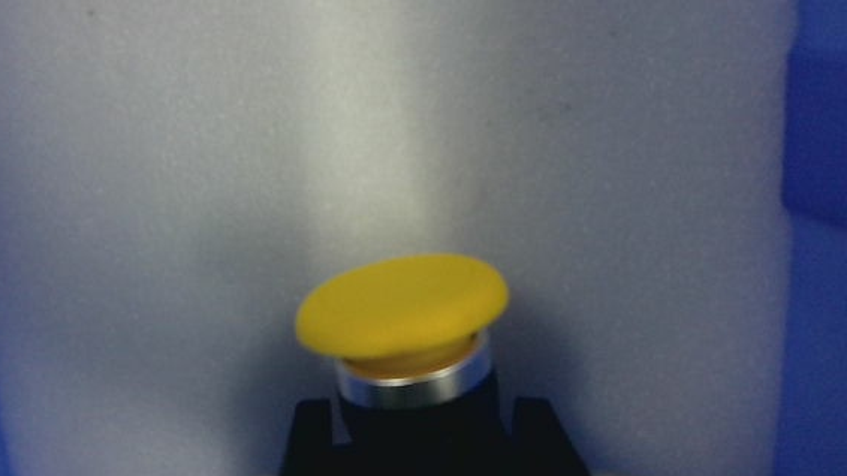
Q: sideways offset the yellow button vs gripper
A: Left by 0.6 centimeters
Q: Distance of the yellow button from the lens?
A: About 12.3 centimeters
